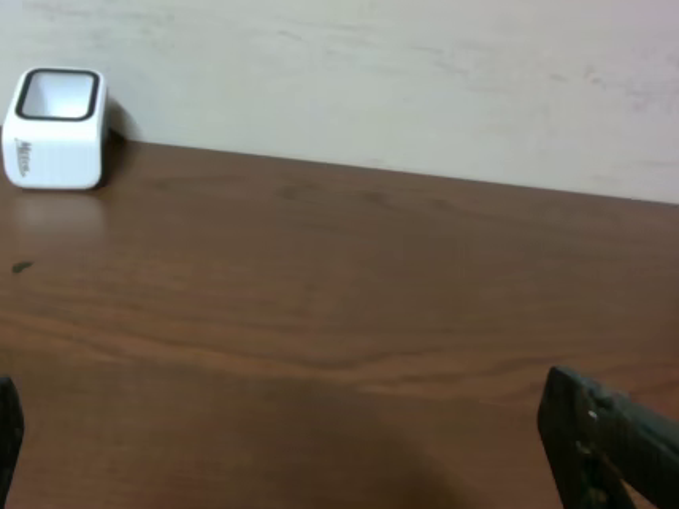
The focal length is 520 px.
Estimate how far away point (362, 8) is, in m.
0.507
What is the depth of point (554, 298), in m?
0.420
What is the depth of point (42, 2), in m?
0.528
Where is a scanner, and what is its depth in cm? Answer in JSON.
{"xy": [54, 127], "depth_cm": 45.8}
